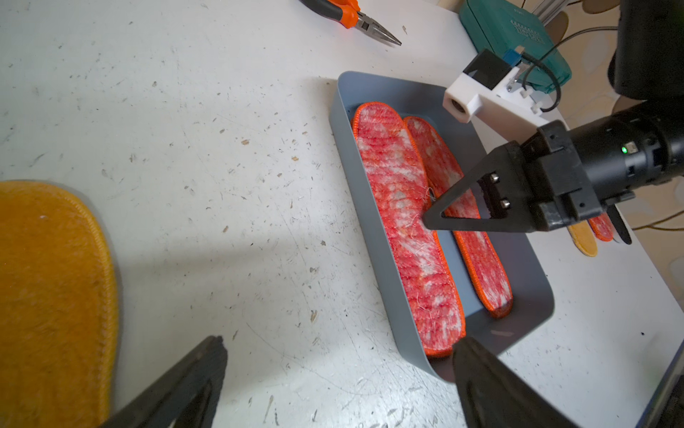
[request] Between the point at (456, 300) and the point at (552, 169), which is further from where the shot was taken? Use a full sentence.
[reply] Seen from the camera, of the point at (552, 169) and the point at (456, 300) the further one is the point at (456, 300).
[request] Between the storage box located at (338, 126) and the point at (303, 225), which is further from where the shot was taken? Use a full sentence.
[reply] Seen from the camera, of the point at (303, 225) and the storage box located at (338, 126) the further one is the storage box located at (338, 126).
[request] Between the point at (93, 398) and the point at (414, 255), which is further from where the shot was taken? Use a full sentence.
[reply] Seen from the camera, of the point at (414, 255) and the point at (93, 398) the further one is the point at (414, 255).
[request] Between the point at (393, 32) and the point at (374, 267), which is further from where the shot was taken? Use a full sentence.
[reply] Seen from the camera, of the point at (374, 267) and the point at (393, 32) the further one is the point at (393, 32).
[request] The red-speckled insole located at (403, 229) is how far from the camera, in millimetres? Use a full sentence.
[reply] The red-speckled insole located at (403, 229) has a depth from the camera of 218 mm.
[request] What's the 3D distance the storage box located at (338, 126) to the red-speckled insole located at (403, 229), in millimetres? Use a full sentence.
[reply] Measured in 3D, the distance from the storage box located at (338, 126) to the red-speckled insole located at (403, 229) is 114 mm.
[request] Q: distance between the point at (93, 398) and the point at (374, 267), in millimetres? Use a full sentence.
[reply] distance from the point at (93, 398) to the point at (374, 267) is roughly 187 mm
